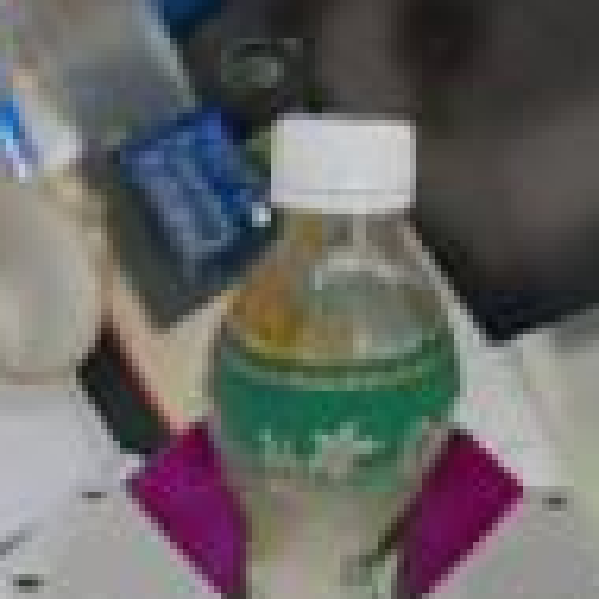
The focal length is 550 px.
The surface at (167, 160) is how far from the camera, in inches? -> It's about 14.7 in away.
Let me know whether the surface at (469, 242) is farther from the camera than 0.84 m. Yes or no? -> No.
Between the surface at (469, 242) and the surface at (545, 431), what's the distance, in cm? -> That's roughly 23.5 cm.
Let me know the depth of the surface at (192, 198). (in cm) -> Maybe 37.6 cm.
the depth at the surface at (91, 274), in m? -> That's 0.223 m.
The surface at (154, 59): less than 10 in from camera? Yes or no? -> No.
